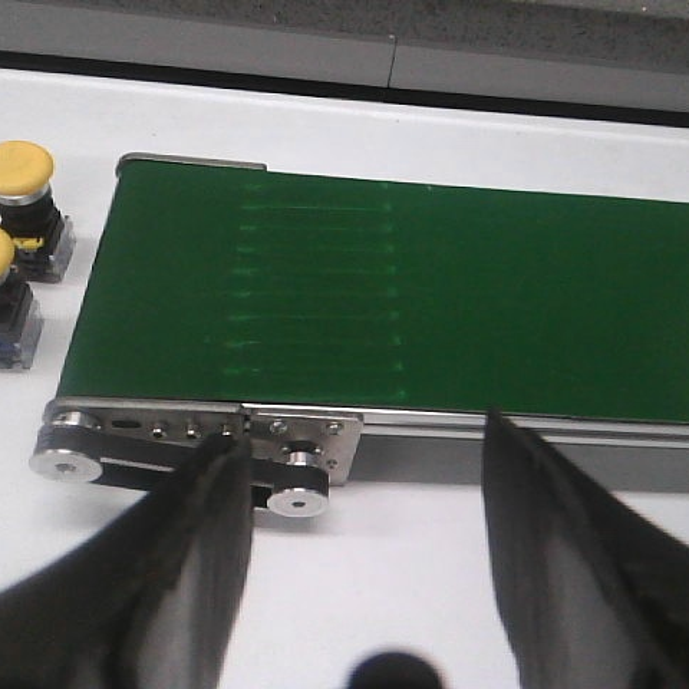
Could you estimate how far the yellow button @ [15, 168] is from the fingertips of the gripper? Spell it out.
Answer:
Thirty-three centimetres.
